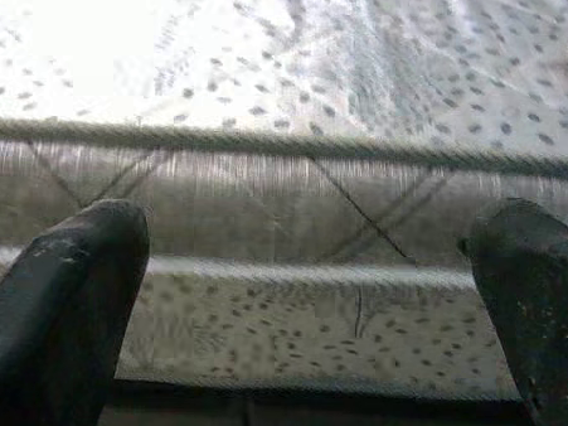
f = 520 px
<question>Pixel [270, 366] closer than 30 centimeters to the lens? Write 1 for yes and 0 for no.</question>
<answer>0</answer>
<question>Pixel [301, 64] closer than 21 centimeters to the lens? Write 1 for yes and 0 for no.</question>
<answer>0</answer>
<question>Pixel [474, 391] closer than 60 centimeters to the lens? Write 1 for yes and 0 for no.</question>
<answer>1</answer>
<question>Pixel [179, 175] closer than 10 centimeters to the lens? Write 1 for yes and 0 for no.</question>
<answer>0</answer>
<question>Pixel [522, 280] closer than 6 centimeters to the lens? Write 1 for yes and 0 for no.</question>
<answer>0</answer>
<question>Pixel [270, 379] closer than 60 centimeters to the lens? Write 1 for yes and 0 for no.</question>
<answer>1</answer>
